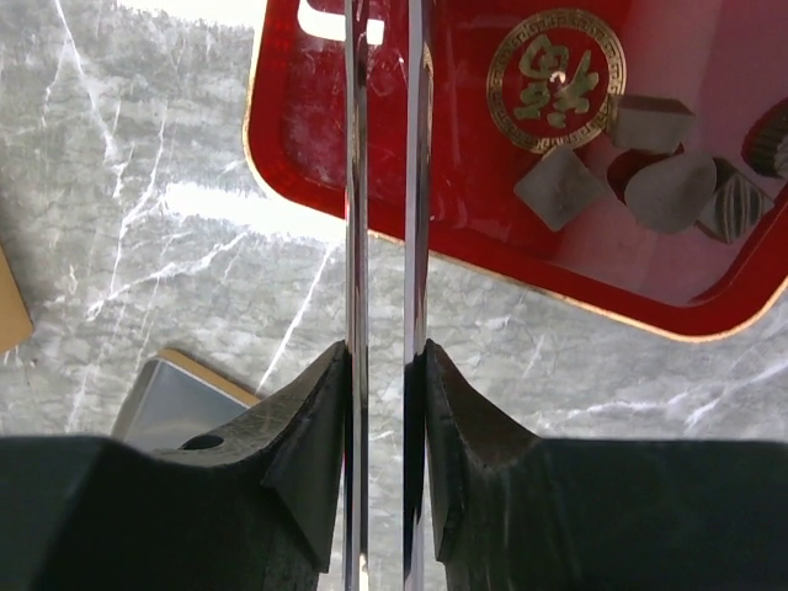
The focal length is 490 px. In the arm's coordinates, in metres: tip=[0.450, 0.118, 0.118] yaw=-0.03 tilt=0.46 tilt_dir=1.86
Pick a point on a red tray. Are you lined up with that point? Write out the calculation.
Red tray: at (709, 54)
Where the gripper would land: (426, 243)
Offset right in the image ~ 0.110 m
Offset up in the image ~ 0.084 m
Image right, in the arm's axes = (cos(yaw), sin(yaw)) = (cos(-0.03), sin(-0.03)) = (1.000, -0.030)
Image up, in the arm's axes = (-sin(yaw), cos(yaw)) = (0.030, 1.000)
Move = offset right * image right + offset up * image up = 0.110 * (1.000, -0.030) + 0.084 * (0.030, 1.000) = (0.113, 0.081) m
New position = tip + move = (0.450, 0.118) + (0.113, 0.081) = (0.563, 0.199) m
Length of the move = sqrt(0.113**2 + 0.081**2) = 0.139 m
Lined up (within 0.02 m)? 0.139 >= 0.02, so no
